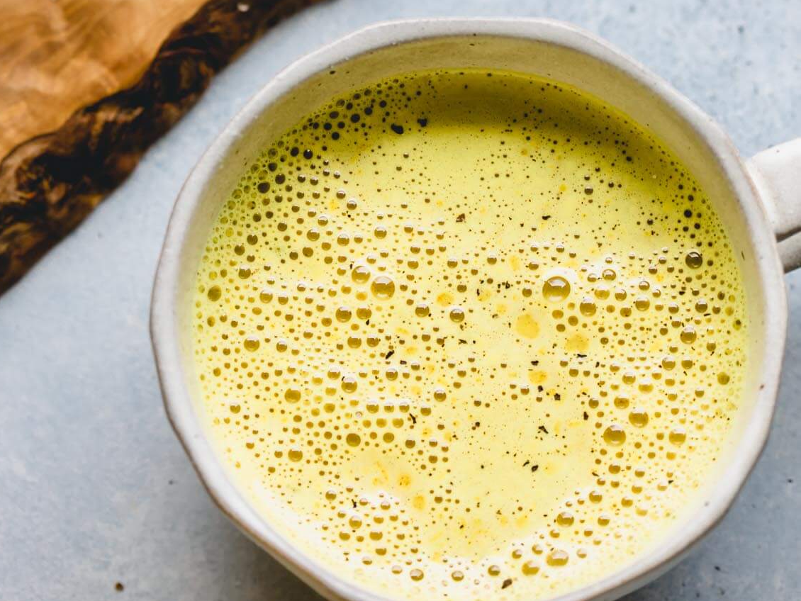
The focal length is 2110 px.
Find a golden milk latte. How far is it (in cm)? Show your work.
Pixel: (467, 337)
Edges: (202, 276), (737, 398)
Size in the image = √((737 - 202)² + (398 - 276)²) = 549 px
Actual size ≈ 8.4 cm
Distance from the camera = focal length × actual size / size in the image = 2110 × 8.4 / 549 = 32.3 cm
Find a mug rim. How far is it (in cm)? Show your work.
Pixel: (293, 553)
Edges: (162, 257), (773, 414)
Size in the image = √((773 - 162)² + (414 - 257)²) = 631 px
Actual size ≈ 9.2 cm
Distance from the camera = focal length × actual size / size in the image = 2110 × 9.2 / 631 = 30.8 cm
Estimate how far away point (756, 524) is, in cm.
35.0
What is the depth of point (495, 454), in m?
0.320
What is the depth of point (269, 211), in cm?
32.8
